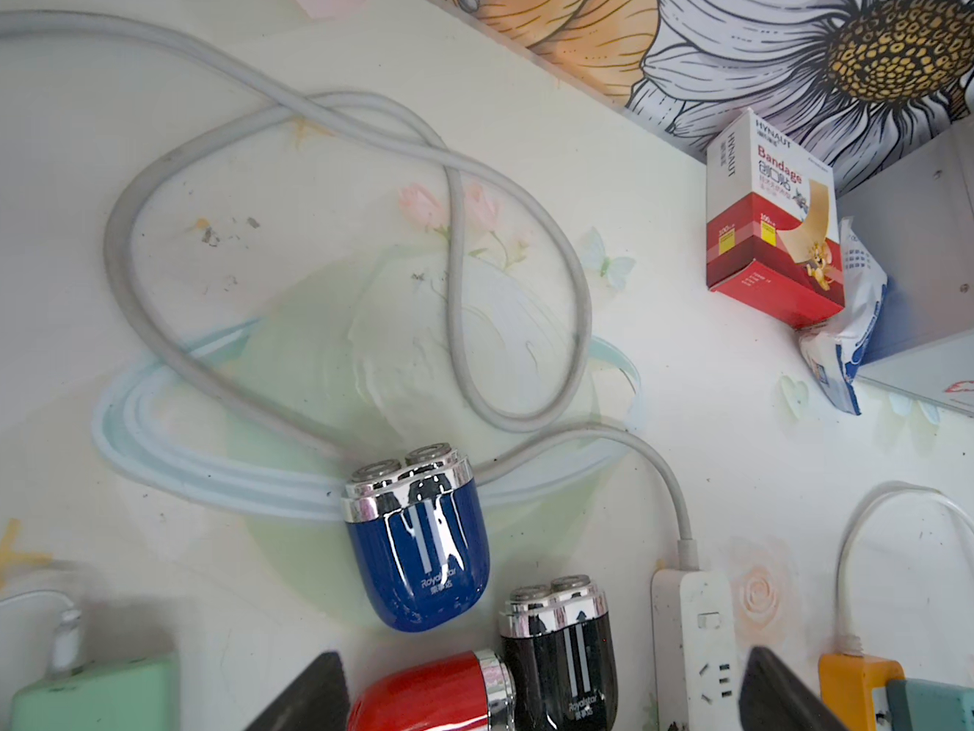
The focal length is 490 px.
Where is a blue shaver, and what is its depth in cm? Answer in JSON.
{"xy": [420, 561], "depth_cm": 20.5}
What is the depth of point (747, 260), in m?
0.357
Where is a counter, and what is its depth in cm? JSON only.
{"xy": [52, 242], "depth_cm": 20.1}
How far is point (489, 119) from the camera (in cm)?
32.4
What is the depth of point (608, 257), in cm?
34.5
